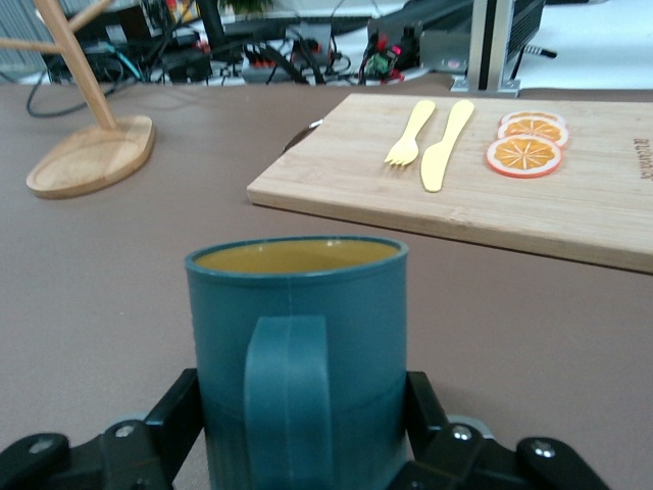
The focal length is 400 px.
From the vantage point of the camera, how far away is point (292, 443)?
3.59 inches

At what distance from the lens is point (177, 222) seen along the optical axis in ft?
1.18

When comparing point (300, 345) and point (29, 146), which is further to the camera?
point (29, 146)

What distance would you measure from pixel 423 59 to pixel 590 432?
1.889 ft

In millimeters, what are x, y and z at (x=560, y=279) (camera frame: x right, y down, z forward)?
(145, 19, 247)

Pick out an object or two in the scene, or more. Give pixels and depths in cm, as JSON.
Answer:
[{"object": "cup", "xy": [297, 338], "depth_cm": 9.9}]

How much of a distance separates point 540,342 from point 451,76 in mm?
493

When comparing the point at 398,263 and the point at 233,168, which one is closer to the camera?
the point at 398,263

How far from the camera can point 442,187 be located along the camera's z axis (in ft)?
1.03

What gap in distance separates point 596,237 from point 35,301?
1.314ft

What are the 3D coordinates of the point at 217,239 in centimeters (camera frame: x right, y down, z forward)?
(-9.3, -0.8, 33.0)

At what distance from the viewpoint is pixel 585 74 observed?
528 millimetres

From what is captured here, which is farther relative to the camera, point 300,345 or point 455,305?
point 455,305

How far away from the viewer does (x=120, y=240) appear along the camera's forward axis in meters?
0.35

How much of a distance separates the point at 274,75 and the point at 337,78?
0.11 metres

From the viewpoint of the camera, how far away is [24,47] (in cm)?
45.6

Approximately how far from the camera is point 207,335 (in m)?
0.12

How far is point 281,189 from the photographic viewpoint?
34.6cm
